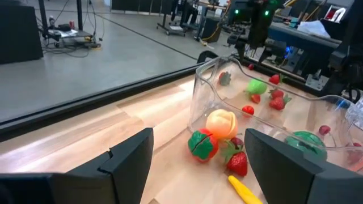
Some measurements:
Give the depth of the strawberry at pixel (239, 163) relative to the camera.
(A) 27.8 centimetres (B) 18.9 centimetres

A

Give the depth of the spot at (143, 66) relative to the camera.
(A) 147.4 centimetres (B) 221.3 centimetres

B

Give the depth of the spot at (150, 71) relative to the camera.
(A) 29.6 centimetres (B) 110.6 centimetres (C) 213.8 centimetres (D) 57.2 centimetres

C

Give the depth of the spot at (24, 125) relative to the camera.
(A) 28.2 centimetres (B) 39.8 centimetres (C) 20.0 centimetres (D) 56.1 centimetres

A

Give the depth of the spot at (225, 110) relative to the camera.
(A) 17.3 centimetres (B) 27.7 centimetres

B

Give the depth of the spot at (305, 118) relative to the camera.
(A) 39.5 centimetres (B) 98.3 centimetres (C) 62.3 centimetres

A

